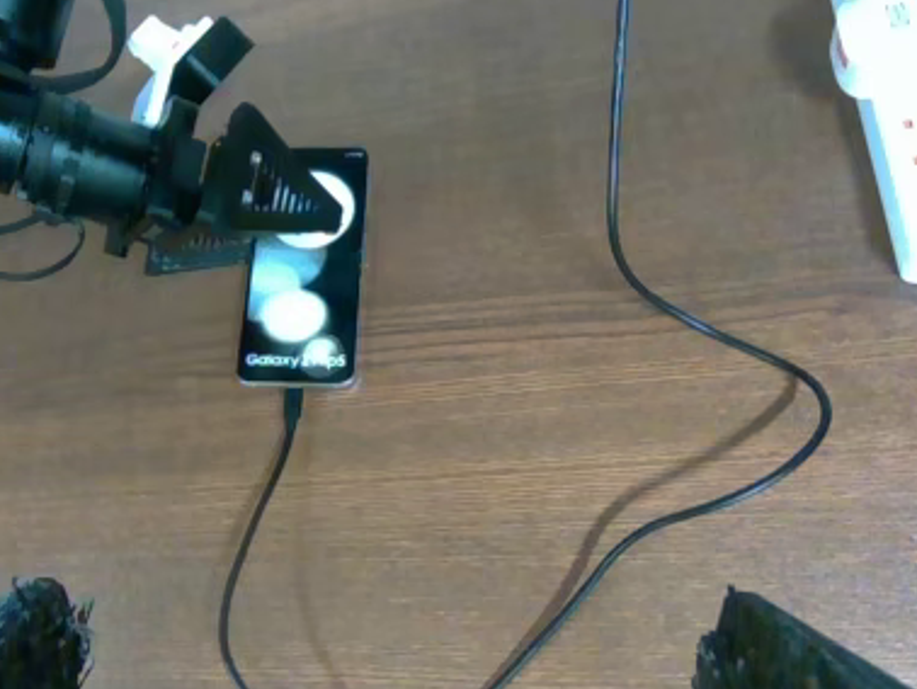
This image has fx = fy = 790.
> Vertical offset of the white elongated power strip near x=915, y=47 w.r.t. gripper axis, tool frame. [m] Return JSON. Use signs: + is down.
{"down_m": -0.041}
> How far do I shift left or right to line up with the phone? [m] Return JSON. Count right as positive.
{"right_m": -0.062}
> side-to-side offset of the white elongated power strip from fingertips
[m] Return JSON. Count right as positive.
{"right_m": 0.261}
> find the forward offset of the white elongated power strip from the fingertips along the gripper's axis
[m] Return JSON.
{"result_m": 0.353}
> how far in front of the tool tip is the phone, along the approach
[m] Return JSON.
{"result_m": 0.400}
